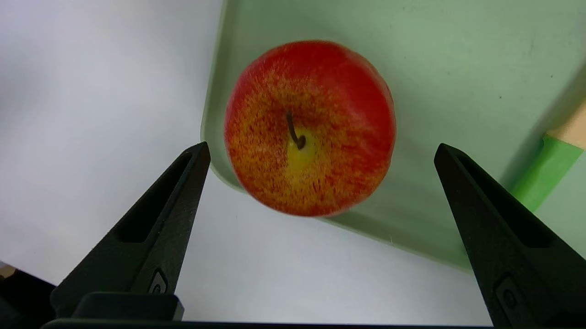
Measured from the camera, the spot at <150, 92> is 21 cm away.
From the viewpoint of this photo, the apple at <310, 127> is 12 cm away.
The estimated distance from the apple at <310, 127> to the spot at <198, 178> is 5 cm.
